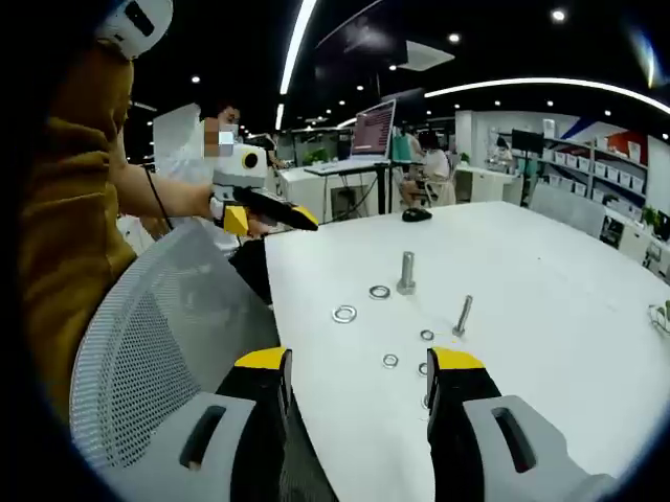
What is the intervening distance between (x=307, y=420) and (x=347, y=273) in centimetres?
28.1

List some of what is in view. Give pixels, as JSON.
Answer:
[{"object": "mesh chair", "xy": [158, 346]}]

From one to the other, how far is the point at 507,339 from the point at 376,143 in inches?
31.70

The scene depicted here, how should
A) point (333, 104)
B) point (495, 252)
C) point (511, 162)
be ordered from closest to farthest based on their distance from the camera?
point (495, 252) → point (511, 162) → point (333, 104)

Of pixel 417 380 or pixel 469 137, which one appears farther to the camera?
pixel 469 137

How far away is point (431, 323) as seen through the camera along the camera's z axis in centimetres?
27.7

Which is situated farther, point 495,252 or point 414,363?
point 495,252

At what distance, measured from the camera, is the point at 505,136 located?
2898 millimetres

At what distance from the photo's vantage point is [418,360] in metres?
0.225

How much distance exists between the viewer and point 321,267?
44.4 cm

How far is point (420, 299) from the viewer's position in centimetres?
32.9

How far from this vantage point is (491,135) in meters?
3.195

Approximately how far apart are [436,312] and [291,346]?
0.207 m

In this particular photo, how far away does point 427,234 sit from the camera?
1.874ft

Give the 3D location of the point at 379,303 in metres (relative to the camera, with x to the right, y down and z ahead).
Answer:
(0.056, 0.074, 0.329)

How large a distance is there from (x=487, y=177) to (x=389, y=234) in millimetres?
2645

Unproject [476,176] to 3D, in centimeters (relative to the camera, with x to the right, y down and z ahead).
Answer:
(174.6, -103.0, 238.3)

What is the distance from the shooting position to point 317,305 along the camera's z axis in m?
0.334
